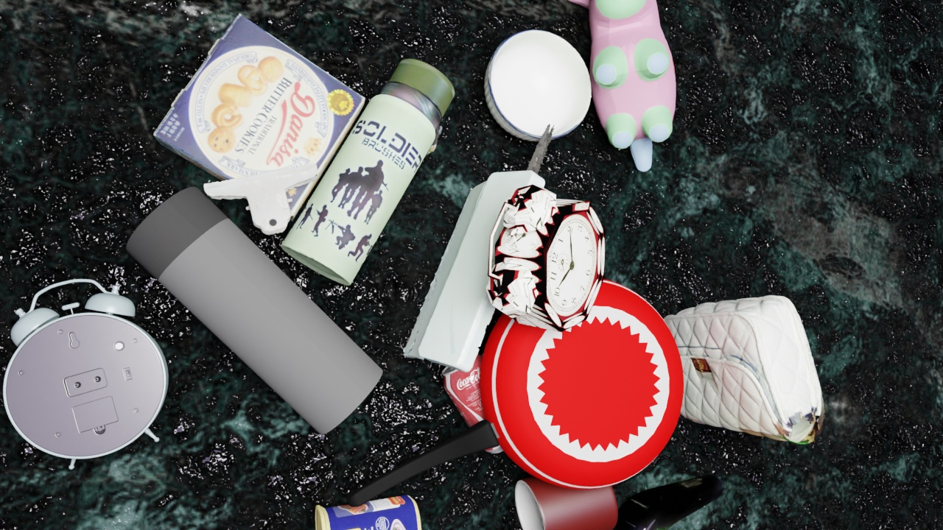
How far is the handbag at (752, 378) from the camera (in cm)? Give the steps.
Edge pixels: (665, 317), (812, 440)
Real span ≈ 20.2 cm
Span in pixels = √((812 − 665)² + (440 − 317)²) = 192 px
Focal length ≈ 680 px
Distance from the camera = focal length × real span / span in pixels = 680 × 20.2 / 192 = 71.5 cm
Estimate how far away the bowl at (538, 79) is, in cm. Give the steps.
Edge pixels: (537, 30), (537, 141)
Real span ≈ 12.2 cm
Span in pixels = 141 − 30 = 111 px
Distance from the camera = focal length × real span / span in pixels = 680 × 12.2 / 111 = 74.7 cm
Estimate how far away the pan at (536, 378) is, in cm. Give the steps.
Edge pixels: (351, 502), (663, 319)
Real span ≈ 34.7 cm
Span in pixels = √((663 − 351)² + (502 − 319)²) = 362 px
Distance from the camera = focal length × real span / span in pixels = 680 × 34.7 / 362 = 65.2 cm
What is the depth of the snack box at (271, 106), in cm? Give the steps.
Edge pixels: (195, 74), (328, 163)
Real span ≈ 15.6 cm
Span in pixels = √((328 − 195)² + (163 − 74)²) = 160 px
Distance from the camera = focal length × real span / span in pixels = 680 × 15.6 / 160 = 66.3 cm
